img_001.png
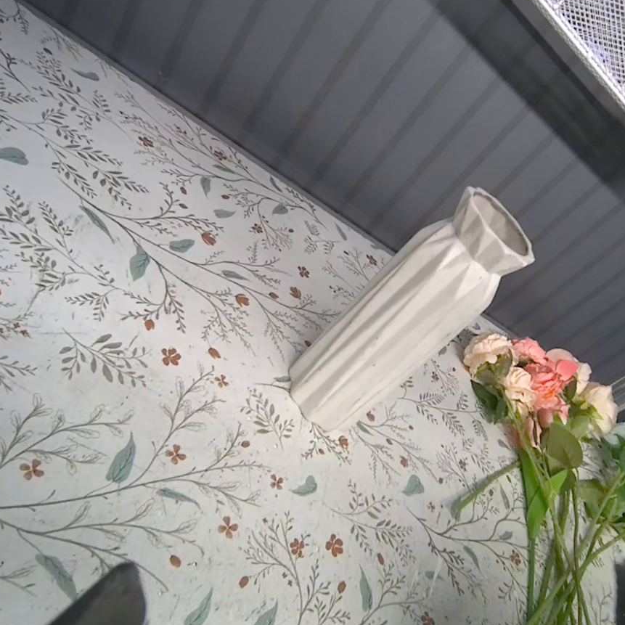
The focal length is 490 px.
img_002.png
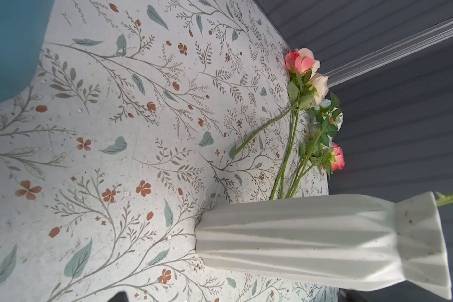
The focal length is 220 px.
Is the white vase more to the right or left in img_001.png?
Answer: Right
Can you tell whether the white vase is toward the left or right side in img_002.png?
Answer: Right
